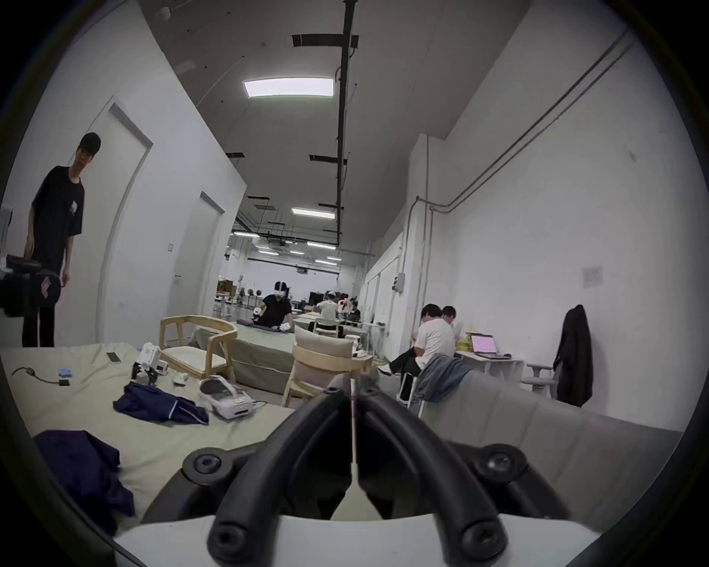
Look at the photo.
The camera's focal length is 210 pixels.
Looking through the camera, point <269, 203> is about 28.8 ft away.
Relative to the camera, point <517, 415> sits at a depth of 1.2 ft.
Comparing point <479, 174> and point <217, 436>, the smaller distance from the camera belongs to point <217, 436>.
Taking depth into account, point <365, 361> and point <217, 436> are 3.2 ft apart.
The distance of point <269, 203> from point <517, 415> is about 33.9 ft.
